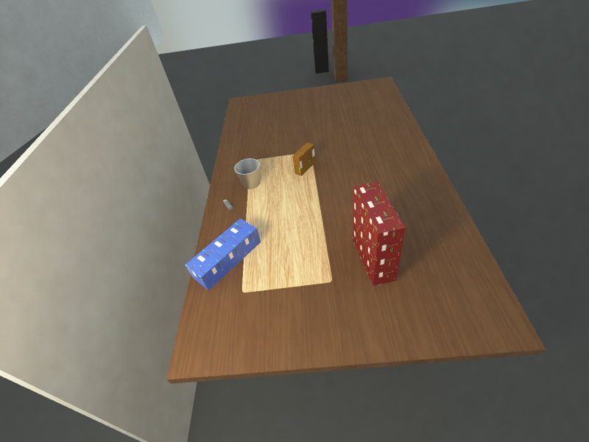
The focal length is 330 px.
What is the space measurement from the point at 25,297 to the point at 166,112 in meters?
1.070

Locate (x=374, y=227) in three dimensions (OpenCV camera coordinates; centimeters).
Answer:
(16.9, 1.5, 70.3)

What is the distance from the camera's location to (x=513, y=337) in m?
0.703

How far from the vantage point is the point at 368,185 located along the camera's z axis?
0.793 meters

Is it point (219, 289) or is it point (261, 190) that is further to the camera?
point (261, 190)

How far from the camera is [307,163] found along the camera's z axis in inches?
45.89

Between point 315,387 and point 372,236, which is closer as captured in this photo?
point 372,236

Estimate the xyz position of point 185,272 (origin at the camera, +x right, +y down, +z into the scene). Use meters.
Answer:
(-0.512, 0.245, 1.563)

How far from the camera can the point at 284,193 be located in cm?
111.3

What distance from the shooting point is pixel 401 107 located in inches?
55.18

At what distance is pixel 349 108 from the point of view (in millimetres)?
1450

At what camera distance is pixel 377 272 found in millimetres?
789

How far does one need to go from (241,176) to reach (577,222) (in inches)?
78.39

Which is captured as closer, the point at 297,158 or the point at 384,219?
the point at 384,219

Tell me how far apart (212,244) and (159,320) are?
1.843 feet

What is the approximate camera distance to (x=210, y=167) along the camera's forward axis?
9.001ft

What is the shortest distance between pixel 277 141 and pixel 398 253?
0.768 m
